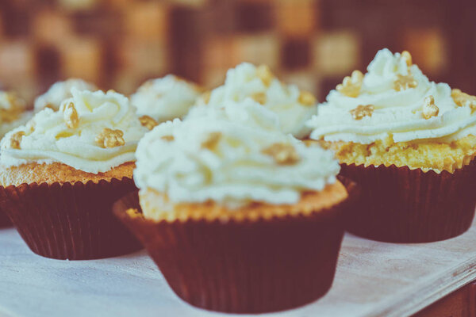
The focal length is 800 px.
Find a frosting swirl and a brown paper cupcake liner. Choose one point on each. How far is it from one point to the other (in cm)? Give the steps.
Frosting swirl: pixel (231, 159), depth ≈ 23.4 cm
Brown paper cupcake liner: pixel (244, 257), depth ≈ 24.0 cm
Gap across the image ≈ 3.0 cm
Depth gap = 24.0 - 23.4 = 0.6 cm
Straight-line distance = √(gap across the image² + depth gap²) = √(3.0² + 0.6²) = 3.1 cm
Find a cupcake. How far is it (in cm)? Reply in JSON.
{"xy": [238, 211], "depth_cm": 23.5}
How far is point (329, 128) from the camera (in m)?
0.323
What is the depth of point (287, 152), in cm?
23.7
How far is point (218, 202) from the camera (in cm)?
23.4
